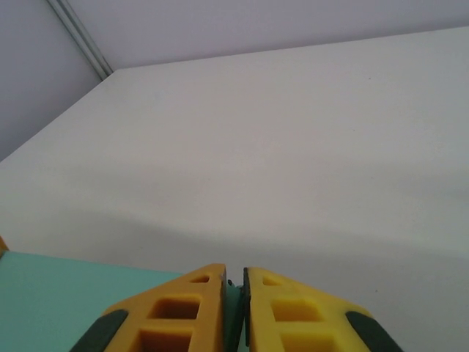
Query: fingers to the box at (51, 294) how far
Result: 91 mm from the fingertips.
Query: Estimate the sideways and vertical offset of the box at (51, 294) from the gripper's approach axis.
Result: It's 83 mm to the left and 30 mm down.
